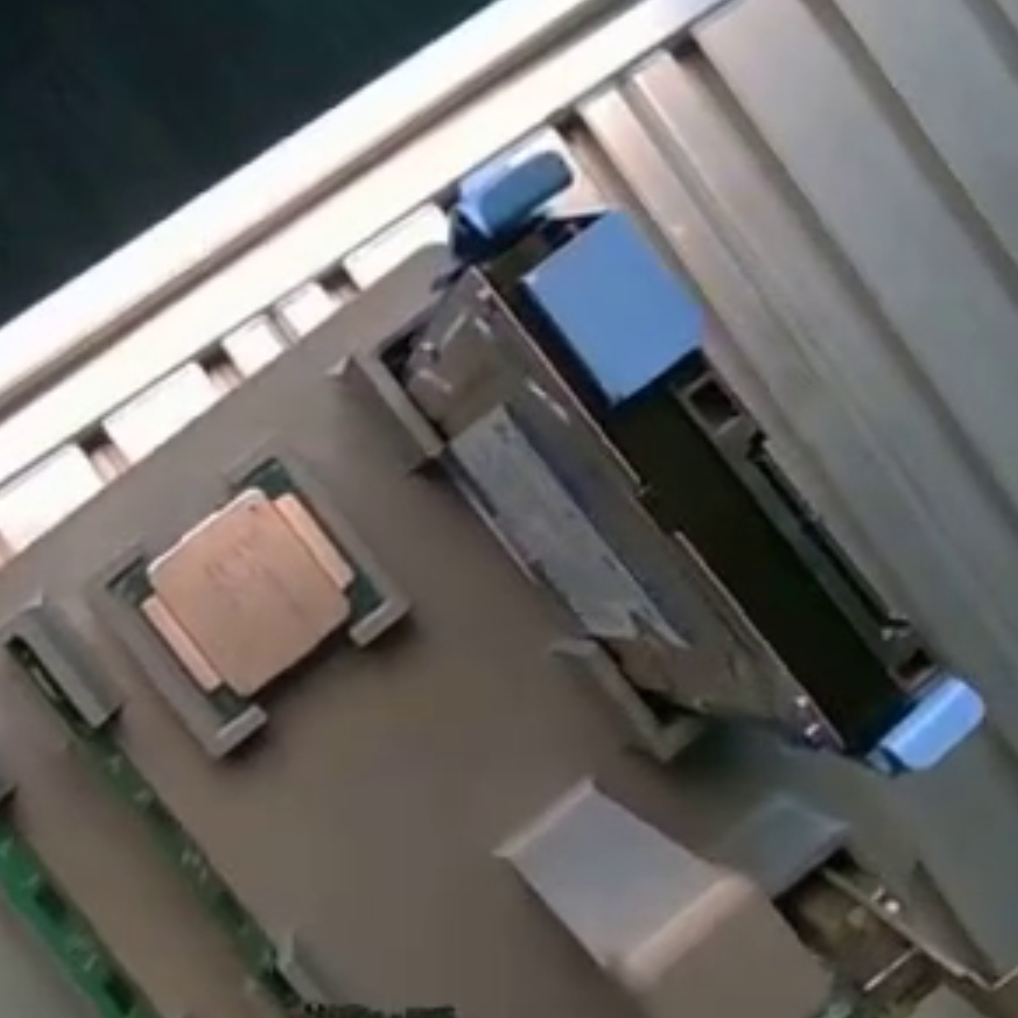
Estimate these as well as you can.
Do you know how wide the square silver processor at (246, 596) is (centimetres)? About 5 centimetres across.
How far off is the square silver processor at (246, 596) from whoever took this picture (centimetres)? 36 centimetres from the camera.
